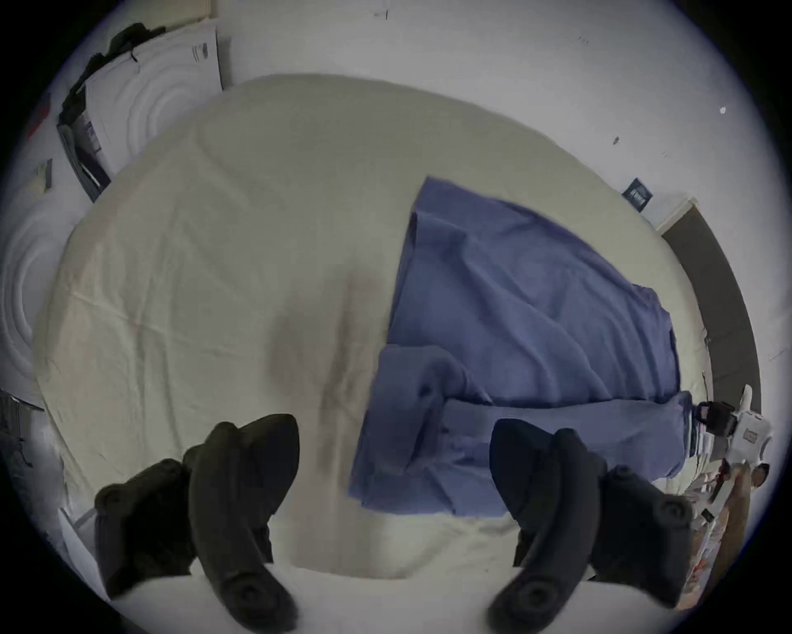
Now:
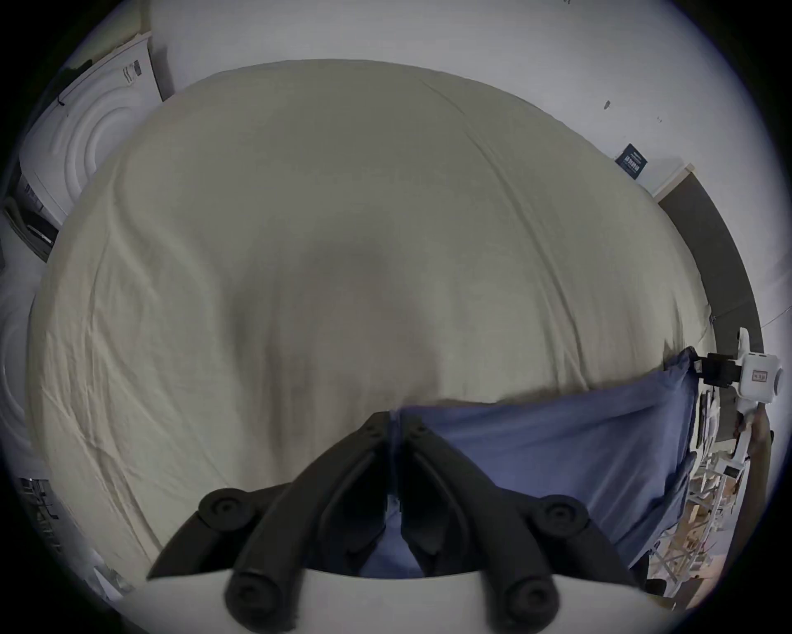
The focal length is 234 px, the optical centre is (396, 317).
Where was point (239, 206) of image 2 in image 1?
[330, 173]
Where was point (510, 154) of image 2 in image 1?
[520, 174]
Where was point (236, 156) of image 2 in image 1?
[321, 143]
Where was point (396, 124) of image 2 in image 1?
[437, 143]
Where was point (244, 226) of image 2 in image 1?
[336, 184]
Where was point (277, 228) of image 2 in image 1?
[360, 189]
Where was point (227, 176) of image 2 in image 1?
[316, 154]
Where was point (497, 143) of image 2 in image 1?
[510, 166]
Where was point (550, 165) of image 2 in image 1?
[552, 186]
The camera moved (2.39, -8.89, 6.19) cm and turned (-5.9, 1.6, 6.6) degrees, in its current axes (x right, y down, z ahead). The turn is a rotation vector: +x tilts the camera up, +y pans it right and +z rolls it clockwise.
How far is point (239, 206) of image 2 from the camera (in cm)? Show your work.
Match in image 1: (330, 173)
Lens distortion: too large to triangulate
Depth ≈ 14.5 cm
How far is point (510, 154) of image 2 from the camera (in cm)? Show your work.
Match in image 1: (520, 174)
Lens distortion: too large to triangulate
Depth ≈ 23.8 cm
